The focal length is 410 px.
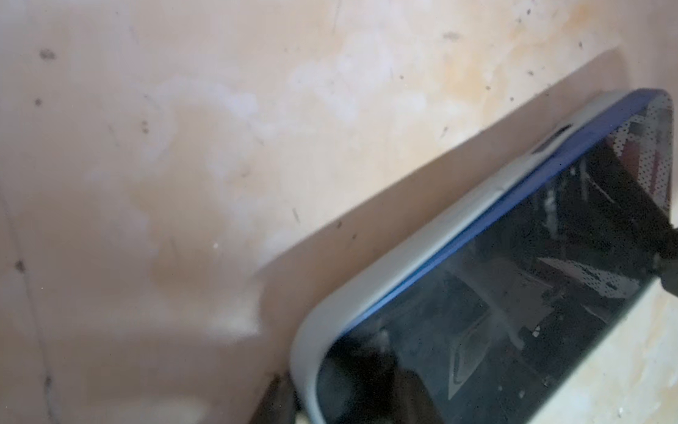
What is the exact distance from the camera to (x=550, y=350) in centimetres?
12.8

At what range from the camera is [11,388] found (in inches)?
3.04

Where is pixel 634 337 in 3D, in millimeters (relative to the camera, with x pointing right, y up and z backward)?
(125, -48, -179)

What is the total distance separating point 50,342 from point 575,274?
134 mm

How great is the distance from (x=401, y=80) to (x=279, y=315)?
6.1 centimetres

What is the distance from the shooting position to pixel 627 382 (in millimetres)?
181

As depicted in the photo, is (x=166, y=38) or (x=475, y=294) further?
(x=475, y=294)

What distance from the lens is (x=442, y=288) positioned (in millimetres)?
103

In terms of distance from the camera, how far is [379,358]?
98 mm

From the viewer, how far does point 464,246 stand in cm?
10.3

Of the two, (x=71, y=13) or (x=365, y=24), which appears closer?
(x=71, y=13)

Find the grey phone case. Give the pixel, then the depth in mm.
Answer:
(447, 231), 105 mm

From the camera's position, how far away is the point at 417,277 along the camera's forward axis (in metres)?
0.098

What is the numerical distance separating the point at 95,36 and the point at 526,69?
0.115 m

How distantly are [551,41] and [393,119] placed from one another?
65 mm

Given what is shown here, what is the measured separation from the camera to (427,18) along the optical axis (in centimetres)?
10.3

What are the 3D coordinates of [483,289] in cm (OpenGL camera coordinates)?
(3.8, -1.8, -10.9)

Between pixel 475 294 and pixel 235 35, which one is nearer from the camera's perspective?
pixel 235 35
